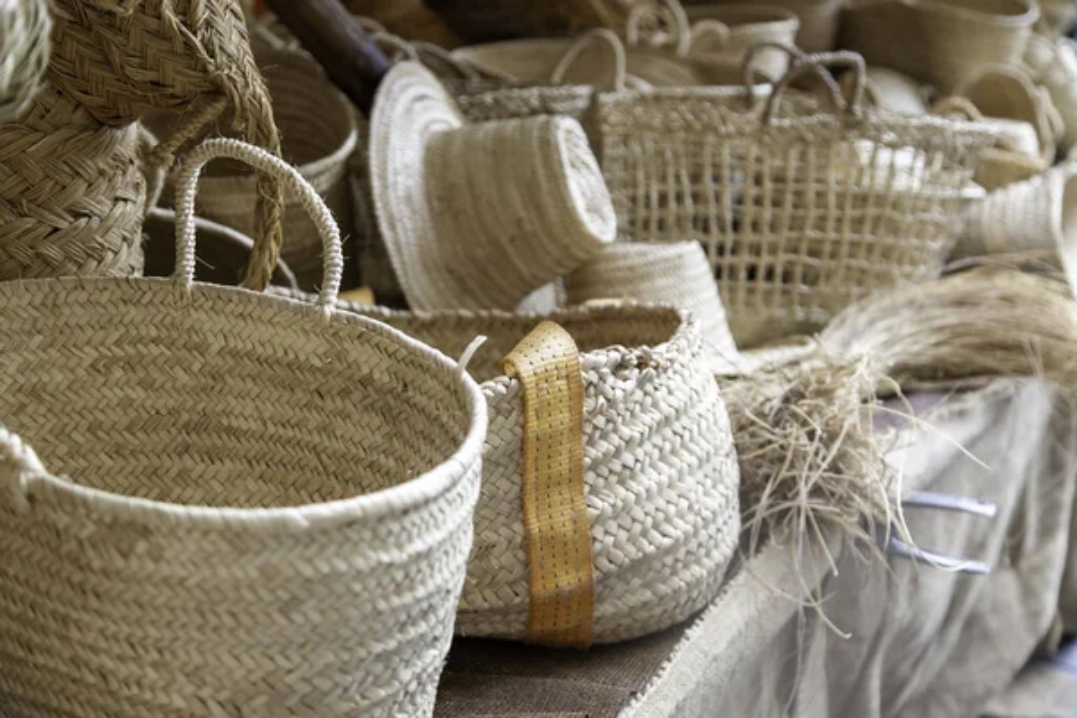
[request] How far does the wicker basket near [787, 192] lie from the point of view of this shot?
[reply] 207.5 cm
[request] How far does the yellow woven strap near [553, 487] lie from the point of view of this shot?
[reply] 144.4 cm
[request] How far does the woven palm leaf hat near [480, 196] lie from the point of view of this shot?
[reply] 187.6 cm
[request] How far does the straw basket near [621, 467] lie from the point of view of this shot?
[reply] 147.0 cm
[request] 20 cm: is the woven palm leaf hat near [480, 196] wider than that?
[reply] Yep
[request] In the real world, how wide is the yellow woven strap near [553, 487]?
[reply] 4.4 cm
